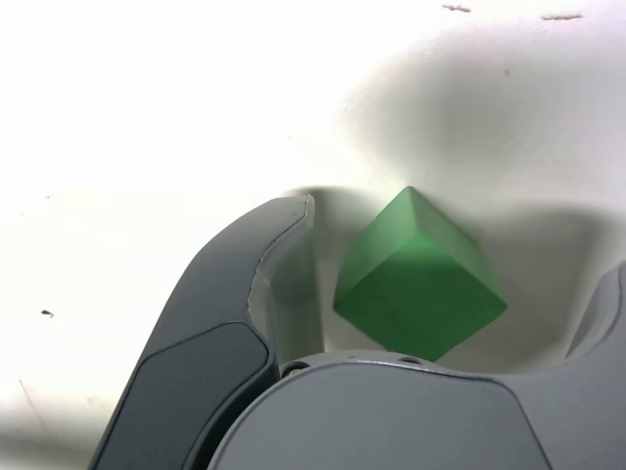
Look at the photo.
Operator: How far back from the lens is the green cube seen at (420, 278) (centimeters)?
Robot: approx. 11.1 cm
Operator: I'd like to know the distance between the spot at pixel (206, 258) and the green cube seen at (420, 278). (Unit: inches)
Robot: approx. 2.4 in
